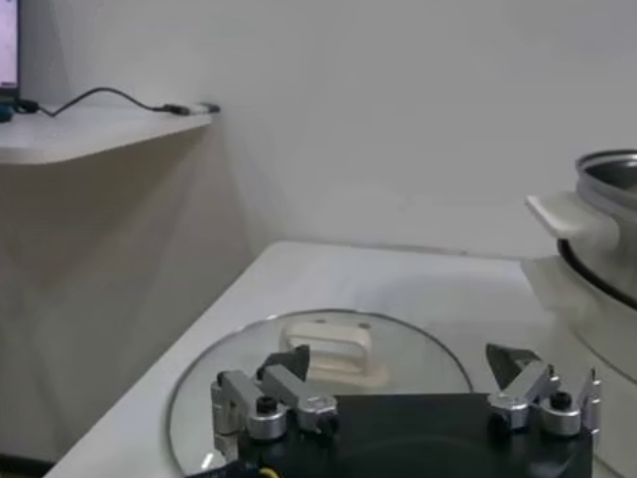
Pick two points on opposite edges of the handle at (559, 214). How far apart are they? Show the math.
True size ~ 6.9 cm
Edge pixels: (528, 208), (615, 225)
Size in pixels = sqrt((615 - 528)**2 + (225 - 208)**2) = 89 px
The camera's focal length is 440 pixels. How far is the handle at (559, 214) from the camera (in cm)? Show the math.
Depth = focal length * true size / size in pixels = 440 * 6.9 / 89 = 34.1 cm
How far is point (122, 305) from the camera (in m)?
0.877
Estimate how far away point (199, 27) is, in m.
0.659
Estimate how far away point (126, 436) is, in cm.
37.0
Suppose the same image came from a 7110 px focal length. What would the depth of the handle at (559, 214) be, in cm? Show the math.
Depth = focal length * true size / size in pixels = 7110 * 6.9 / 89 = 551.2 cm
